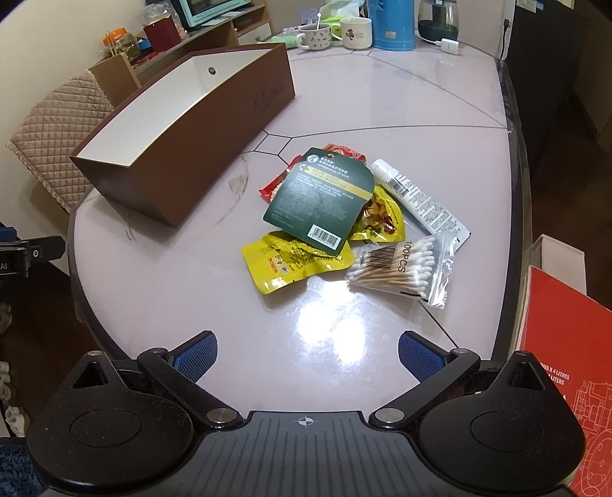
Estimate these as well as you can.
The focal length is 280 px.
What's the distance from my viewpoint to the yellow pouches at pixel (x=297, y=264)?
29.0 centimeters

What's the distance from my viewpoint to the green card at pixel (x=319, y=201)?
29.8 centimeters

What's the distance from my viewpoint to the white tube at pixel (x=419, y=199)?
30.4 centimeters

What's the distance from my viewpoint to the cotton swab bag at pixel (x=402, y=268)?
24.5 centimeters

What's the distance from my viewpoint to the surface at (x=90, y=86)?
69.7 centimeters

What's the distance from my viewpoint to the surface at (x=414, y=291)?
23.4 centimeters

